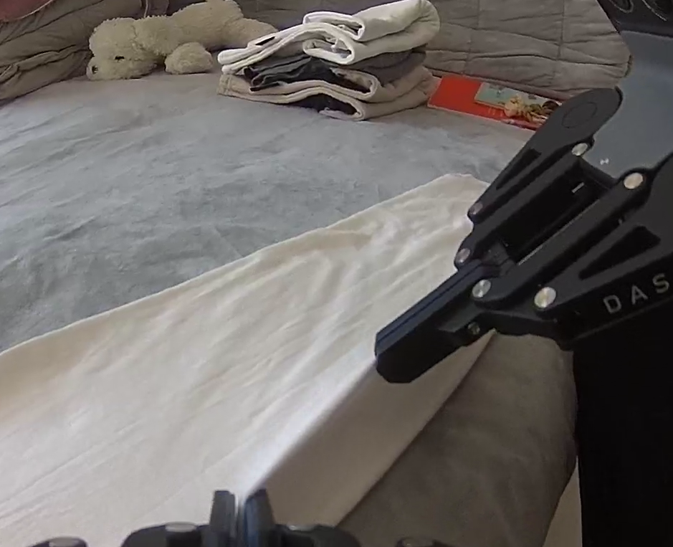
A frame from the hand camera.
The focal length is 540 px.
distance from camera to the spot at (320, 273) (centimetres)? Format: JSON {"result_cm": 30.4}
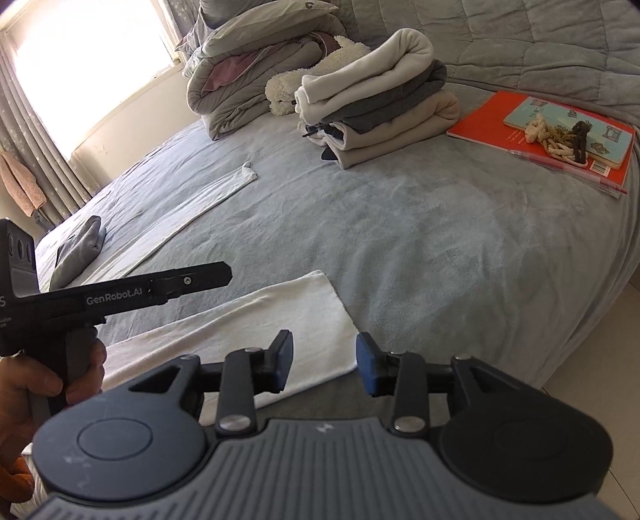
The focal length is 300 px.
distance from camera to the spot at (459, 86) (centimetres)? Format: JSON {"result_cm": 41.5}
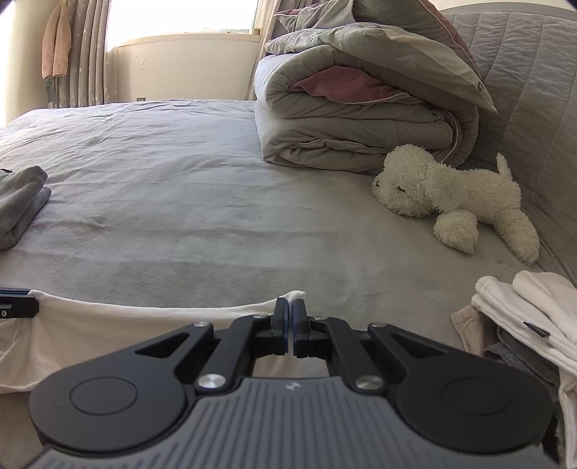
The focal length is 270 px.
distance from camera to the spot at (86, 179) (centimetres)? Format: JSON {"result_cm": 36.7}
